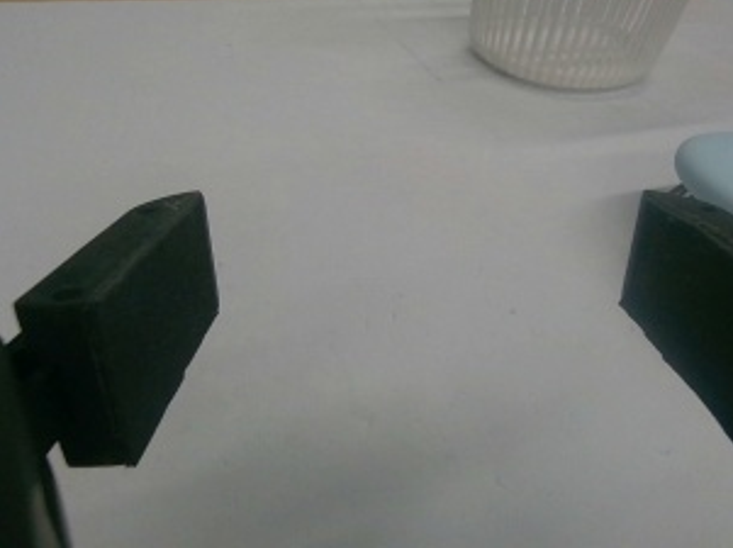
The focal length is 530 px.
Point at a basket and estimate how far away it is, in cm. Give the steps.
Location: (578, 25)
Edge pixels: (471, 26), (673, 26)
Size in pixels = 673 - 471 = 202 px
Real size ≈ 12.1 cm
Depth = focal length · real size / size in pixels = 530 · 12.1 / 202 = 31.7 cm
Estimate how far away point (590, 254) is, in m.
0.217
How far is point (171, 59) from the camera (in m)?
0.301
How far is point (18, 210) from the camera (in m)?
0.199
